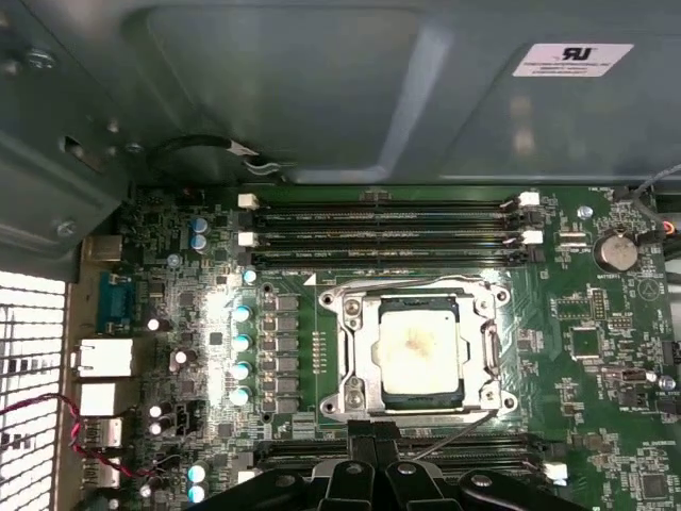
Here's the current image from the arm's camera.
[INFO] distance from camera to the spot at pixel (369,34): 0.121 m
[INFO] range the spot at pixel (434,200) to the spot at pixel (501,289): 0.060 m
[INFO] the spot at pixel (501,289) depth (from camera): 0.228 m
